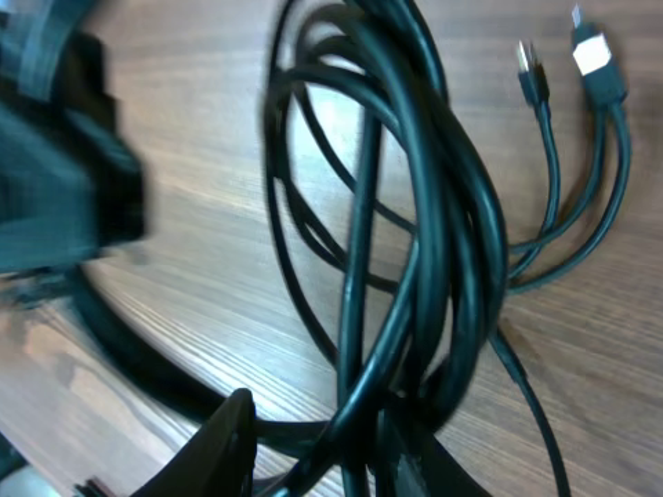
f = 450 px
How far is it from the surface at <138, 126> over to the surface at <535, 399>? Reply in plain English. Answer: Somewhere around 0.432 m.
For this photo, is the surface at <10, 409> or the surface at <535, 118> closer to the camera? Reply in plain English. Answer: I'd say the surface at <535, 118>.
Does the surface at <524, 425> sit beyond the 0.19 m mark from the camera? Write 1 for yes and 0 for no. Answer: 1
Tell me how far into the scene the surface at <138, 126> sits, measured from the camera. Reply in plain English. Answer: About 0.459 m.
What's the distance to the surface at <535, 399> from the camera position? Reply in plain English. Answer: 0.265 m, roughly.
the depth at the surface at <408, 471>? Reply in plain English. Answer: I'd estimate 0.070 m.
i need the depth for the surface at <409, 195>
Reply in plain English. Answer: It's roughly 0.307 m from the lens.
